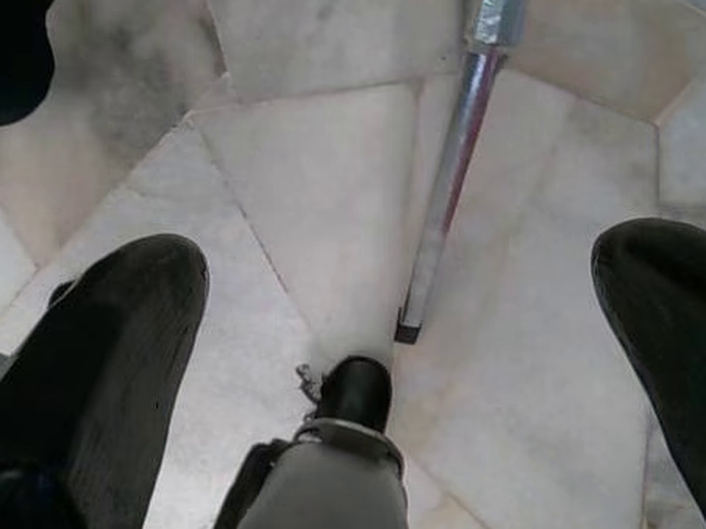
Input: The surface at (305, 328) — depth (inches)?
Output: Approximately 24.7 in
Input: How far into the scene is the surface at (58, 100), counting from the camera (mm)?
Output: Approximately 633 mm
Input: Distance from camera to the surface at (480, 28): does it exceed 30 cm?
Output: Yes
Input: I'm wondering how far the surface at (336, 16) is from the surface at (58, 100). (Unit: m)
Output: Approximately 0.295 m
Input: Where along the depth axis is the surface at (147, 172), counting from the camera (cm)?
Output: Approximately 63.1 cm
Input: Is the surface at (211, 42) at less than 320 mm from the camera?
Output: No
